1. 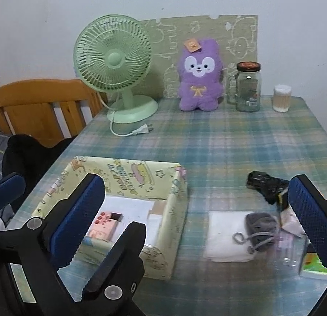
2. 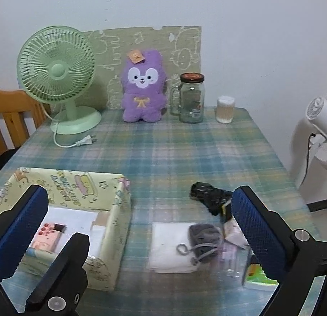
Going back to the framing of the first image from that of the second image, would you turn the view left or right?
Left.
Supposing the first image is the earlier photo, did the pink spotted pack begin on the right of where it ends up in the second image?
Yes.
